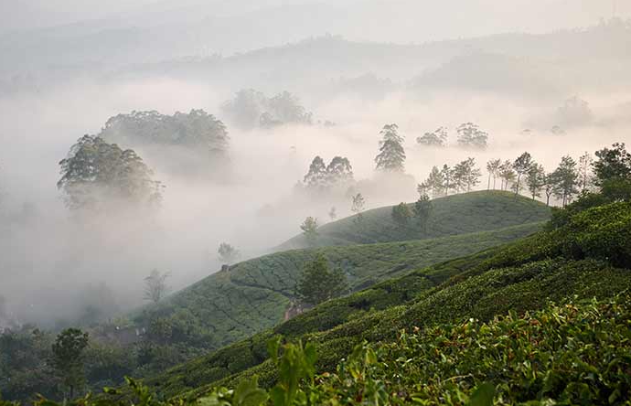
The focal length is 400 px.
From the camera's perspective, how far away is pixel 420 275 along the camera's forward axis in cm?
2826

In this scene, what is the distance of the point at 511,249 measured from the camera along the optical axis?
20258 mm

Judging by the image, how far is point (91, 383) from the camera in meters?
45.5

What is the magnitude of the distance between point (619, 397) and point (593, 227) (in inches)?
577

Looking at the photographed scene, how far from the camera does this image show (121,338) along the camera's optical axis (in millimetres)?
60526

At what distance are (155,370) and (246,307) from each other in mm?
17767

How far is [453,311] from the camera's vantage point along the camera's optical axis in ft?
43.7

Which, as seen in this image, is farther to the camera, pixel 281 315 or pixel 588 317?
pixel 281 315

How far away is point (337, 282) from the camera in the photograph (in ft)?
153

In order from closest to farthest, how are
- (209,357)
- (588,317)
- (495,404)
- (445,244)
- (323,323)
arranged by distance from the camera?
(495,404) < (588,317) < (323,323) < (209,357) < (445,244)

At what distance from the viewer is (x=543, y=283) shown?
1282 cm

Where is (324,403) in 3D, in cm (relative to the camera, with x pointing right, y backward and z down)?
(5, -245, 124)

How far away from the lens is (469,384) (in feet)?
12.3

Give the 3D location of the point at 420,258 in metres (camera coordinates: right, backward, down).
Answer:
(15.85, -59.93, 8.40)

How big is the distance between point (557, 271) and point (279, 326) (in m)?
19.6

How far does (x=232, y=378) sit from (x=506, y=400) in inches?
733

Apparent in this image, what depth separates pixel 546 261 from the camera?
15.0m

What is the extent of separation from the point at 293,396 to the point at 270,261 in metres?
72.6

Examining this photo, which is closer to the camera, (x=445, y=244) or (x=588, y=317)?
(x=588, y=317)

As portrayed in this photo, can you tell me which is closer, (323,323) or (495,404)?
(495,404)

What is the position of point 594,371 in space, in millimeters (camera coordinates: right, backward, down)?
(2200, -3114, 1330)

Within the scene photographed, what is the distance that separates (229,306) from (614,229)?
56955 millimetres

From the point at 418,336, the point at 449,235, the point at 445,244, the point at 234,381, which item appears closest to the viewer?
the point at 418,336
